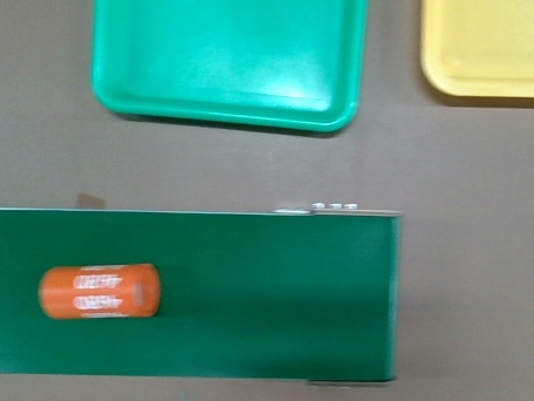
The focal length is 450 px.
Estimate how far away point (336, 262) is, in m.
0.402
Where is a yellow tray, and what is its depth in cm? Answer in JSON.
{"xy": [509, 34], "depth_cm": 44.5}
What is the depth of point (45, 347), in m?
0.403
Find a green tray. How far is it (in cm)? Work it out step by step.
Location: (275, 296)
Edge pixels: (166, 374), (169, 212)
Size in pixels = sqrt((169 - 166)^2 + (374 - 212)^2) = 162 px
Physical size: about 14.4 cm
Distance from the camera = focal length * physical size / size in pixels = 450 * 14.4 / 162 = 40.0 cm
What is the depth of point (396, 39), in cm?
44.6
